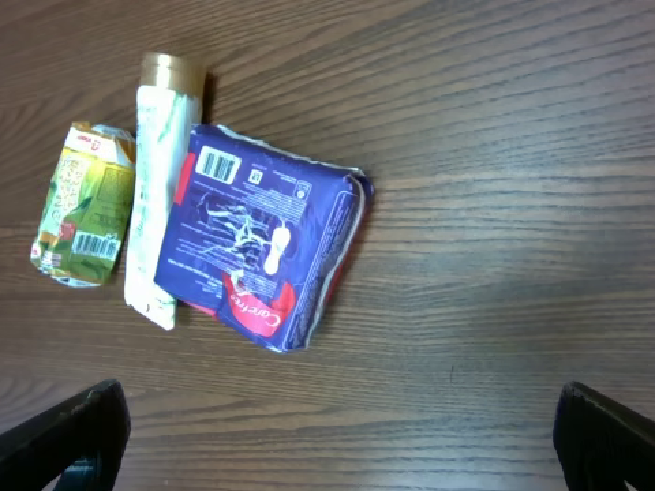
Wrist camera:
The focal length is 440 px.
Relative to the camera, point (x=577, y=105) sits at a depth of 26 cm.
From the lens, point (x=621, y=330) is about 26 cm away.
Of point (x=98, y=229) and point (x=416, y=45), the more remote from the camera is point (x=98, y=229).
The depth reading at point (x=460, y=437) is 29 cm.
